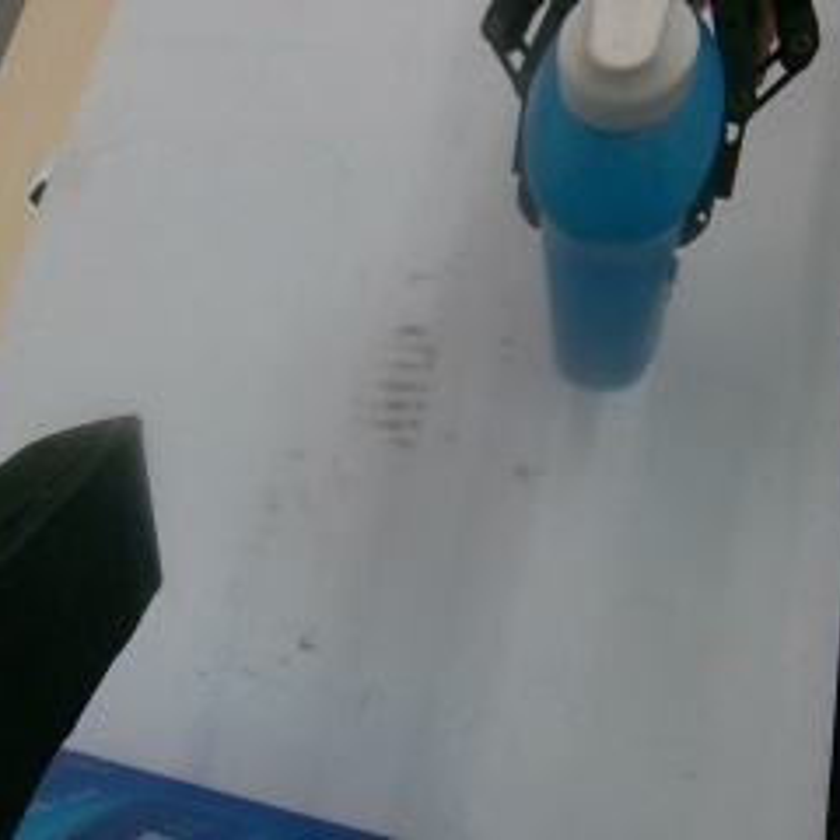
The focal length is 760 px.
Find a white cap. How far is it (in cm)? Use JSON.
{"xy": [628, 40], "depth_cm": 17.2}
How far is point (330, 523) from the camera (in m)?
0.411
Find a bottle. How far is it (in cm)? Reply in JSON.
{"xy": [624, 120], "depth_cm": 18.4}
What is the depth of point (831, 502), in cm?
38.0
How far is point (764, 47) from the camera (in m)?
0.246
